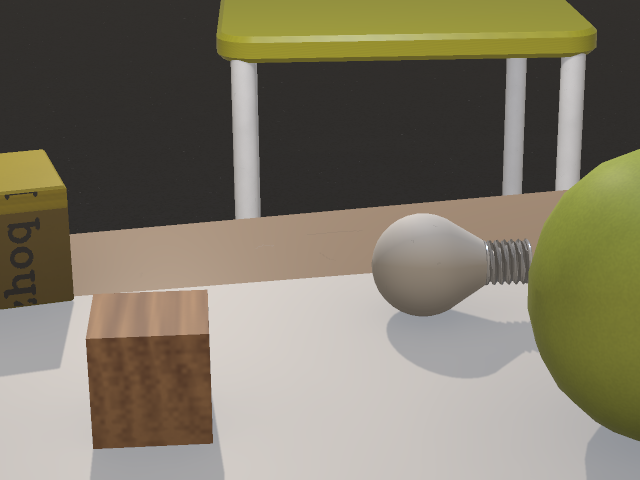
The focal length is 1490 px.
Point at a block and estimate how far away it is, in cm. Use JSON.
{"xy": [149, 369], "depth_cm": 36.5}
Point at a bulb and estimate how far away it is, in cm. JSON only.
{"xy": [441, 264], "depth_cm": 43.3}
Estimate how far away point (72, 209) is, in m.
2.571
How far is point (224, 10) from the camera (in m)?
1.828
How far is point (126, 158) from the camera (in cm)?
286.5
